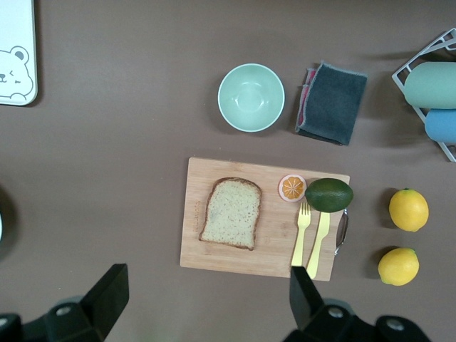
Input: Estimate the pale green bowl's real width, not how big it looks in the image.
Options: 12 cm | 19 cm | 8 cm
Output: 12 cm
